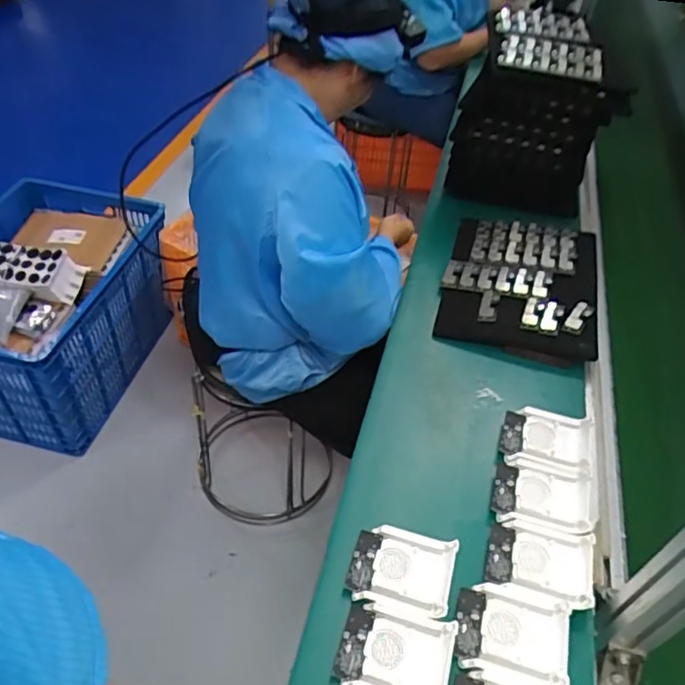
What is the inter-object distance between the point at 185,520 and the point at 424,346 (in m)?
0.962

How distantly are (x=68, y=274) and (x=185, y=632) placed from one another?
1.029 meters

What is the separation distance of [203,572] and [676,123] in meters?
1.623

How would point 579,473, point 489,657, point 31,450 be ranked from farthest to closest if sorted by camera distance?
1. point 31,450
2. point 579,473
3. point 489,657

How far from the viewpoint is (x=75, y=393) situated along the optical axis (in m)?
1.580

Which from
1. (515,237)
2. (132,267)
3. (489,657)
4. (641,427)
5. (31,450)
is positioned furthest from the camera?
(132,267)

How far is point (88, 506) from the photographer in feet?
5.351

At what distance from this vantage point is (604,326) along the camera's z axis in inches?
40.74

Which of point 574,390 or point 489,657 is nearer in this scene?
point 489,657

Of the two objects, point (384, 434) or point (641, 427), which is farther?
point (641, 427)

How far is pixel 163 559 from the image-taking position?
1.549 meters

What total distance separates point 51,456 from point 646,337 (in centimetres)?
156.2

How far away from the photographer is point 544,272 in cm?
109.3

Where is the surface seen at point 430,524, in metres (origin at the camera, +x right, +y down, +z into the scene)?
(0.108, 0.225, 0.731)

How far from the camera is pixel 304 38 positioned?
925 millimetres

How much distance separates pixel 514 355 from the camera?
969 mm

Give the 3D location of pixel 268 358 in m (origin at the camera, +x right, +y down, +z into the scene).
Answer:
(-0.136, 0.030, 1.099)

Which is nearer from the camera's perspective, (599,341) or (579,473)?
(579,473)

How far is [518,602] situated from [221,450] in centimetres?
132.0

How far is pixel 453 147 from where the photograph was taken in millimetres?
1260

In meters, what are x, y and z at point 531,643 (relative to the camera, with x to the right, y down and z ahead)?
(0.195, 0.312, 0.611)

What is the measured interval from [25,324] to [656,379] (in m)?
1.508

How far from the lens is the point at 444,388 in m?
0.901
